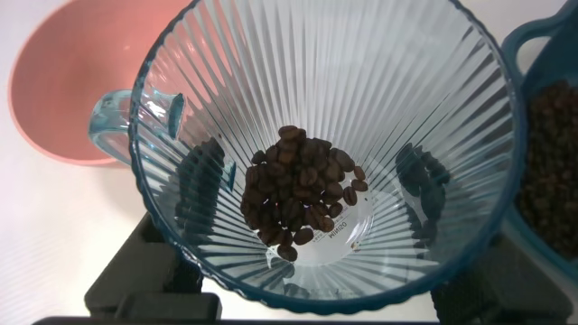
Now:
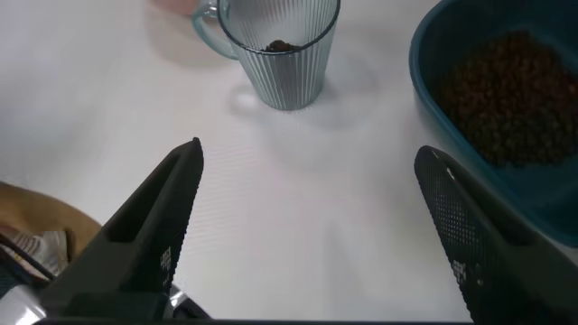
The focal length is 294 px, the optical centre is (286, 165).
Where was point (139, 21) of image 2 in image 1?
[91, 175]
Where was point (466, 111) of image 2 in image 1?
[541, 204]
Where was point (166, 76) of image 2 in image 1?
hidden
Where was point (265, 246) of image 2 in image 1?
out of view
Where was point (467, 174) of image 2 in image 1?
on the gripper
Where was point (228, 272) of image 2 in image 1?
out of view
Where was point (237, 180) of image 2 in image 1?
out of view
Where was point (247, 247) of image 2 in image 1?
out of view
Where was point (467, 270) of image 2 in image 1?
on the gripper
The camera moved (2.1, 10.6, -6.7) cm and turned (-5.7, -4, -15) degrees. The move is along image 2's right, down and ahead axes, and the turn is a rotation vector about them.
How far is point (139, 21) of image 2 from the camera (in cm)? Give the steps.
Match in image 1: (91, 175)
Lens distortion: small
Corrected for the turn = (91, 175) rotated by (5.7, 4, 15) degrees = (125, 100)
Parallax in y = 100 − 21 = 79 px
Pixels from centre = 100 − 165 = -65 px
Depth = (focal length × move down − pixels from centre × move ahead) ÷ parallax = (294 × 10.6 − (-65) × (-6.7)) ÷ 79 = (3116.4 − 435.5) ÷ 79 = 2680.9 ÷ 79 = 33.9 cm
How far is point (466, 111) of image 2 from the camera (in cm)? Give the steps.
Match in image 1: (541, 204)
Lens distortion: small
Corrected for the turn = (541, 204) rotated by (5.7, 4, 15) degrees = (557, 246)
Parallax in y = 246 − 111 = 135 px
Pixels from centre = 246 − 165 = 81 px
Depth = (focal length × move down − pixels from centre × move ahead) ÷ parallax = (294 × 10.6 − 81 × (-6.7)) ÷ 135 = (3116.4 − (-542.7)) ÷ 135 = 3659.1 ÷ 135 = 27.1 cm
